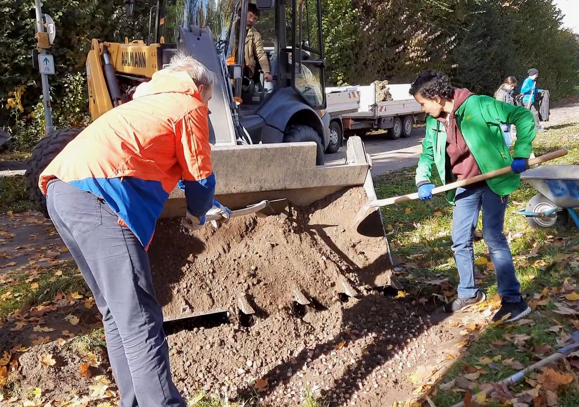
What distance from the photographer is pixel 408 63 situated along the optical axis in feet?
69.6

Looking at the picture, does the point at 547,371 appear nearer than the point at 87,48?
Yes

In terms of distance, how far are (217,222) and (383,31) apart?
1842 cm

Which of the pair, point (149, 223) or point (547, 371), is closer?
point (149, 223)

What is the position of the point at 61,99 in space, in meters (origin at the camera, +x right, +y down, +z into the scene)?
(-6.13, -2.81, 14.66)

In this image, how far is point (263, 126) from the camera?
20.1 ft

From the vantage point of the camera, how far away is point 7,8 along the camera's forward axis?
44.5ft

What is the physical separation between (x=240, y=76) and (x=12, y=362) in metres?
3.45

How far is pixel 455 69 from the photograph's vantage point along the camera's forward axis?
75.7 feet

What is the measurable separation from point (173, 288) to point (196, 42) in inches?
101

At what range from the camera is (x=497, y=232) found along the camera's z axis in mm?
3748

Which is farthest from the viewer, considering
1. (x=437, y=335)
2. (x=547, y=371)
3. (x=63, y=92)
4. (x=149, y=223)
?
(x=63, y=92)

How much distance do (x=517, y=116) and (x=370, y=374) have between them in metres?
1.87

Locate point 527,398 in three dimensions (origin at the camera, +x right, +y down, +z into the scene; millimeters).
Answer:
(1212, 992, 2777)

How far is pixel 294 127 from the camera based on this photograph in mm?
6660

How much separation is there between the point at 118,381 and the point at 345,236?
2199mm

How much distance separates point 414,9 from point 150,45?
18380 mm

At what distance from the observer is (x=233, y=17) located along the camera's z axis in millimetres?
5809

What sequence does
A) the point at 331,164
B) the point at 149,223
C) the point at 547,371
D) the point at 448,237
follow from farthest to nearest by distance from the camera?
the point at 448,237 → the point at 331,164 → the point at 547,371 → the point at 149,223

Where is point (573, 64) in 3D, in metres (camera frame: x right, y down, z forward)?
(16.62, -8.15, 31.84)

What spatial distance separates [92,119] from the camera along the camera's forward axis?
7.39 metres

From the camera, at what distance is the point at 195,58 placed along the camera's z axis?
16.8ft

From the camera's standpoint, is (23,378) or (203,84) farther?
(23,378)
